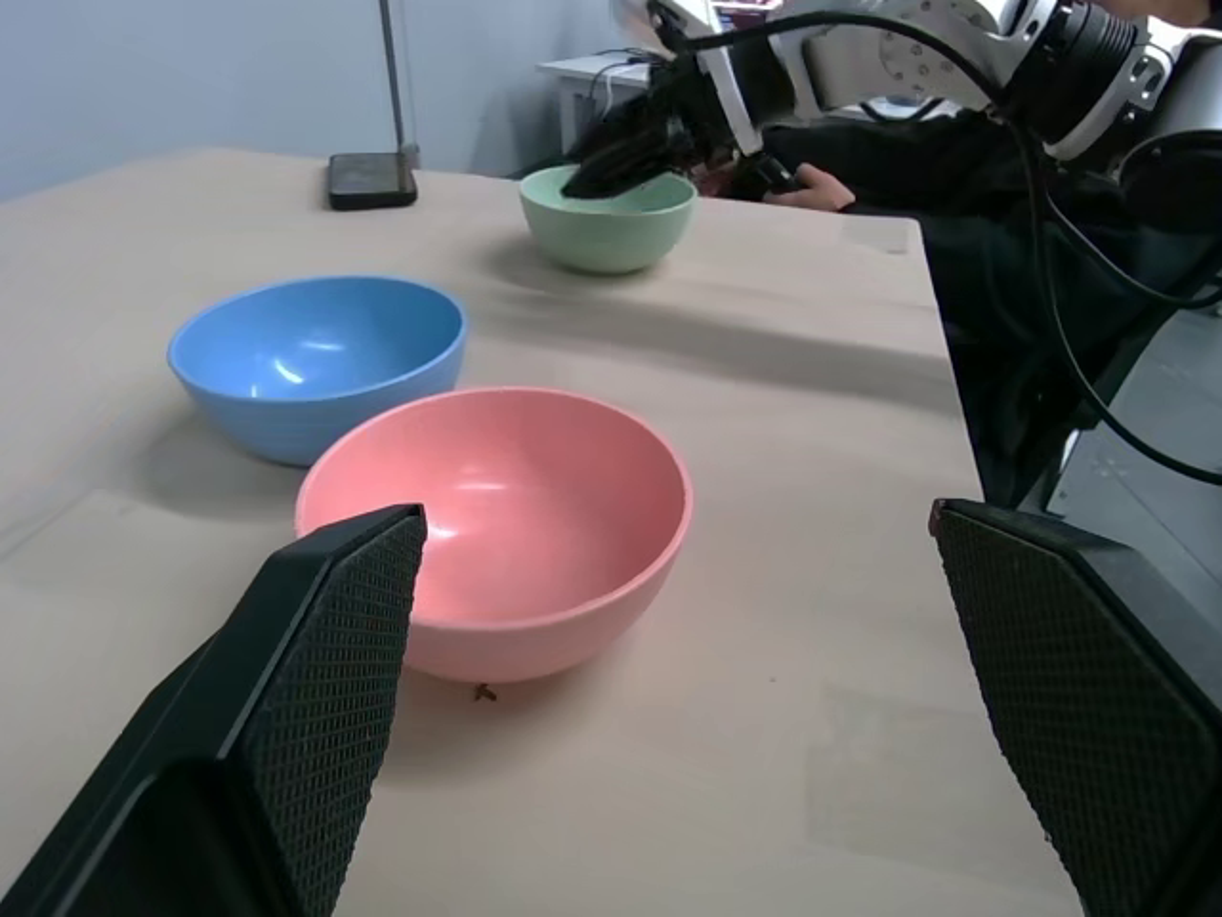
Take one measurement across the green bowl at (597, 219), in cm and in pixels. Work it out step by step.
True span: about 11.8 cm
Endpoints: (523, 214), (687, 227)
Apparent span = sqrt((687 - 523)^2 + (227 - 214)^2) = 165 px
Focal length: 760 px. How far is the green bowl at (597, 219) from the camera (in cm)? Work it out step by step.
Distance from the camera = focal length * true span / apparent span = 760 * 11.8 / 165 = 54.4 cm
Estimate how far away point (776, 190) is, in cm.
84.1
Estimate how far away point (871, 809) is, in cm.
23.1
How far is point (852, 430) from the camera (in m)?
0.405
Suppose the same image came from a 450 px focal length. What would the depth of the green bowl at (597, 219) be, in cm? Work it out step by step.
Distance from the camera = focal length * true span / apparent span = 450 * 11.8 / 165 = 32.2 cm
